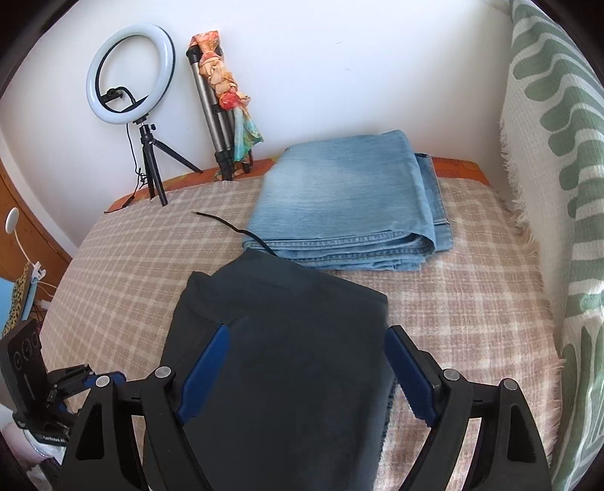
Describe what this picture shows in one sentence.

A gripper is poised over a dark folded garment on a plaid cloth, with folded light blue denim, a ring light on a small tripod and a folded metal tripod with a colorful scarf behind it.

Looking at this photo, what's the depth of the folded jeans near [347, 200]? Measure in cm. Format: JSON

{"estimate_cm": 29.5}

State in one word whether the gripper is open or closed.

Open

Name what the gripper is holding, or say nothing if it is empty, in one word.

Nothing

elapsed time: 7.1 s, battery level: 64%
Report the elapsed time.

The elapsed time is 7.1 s.

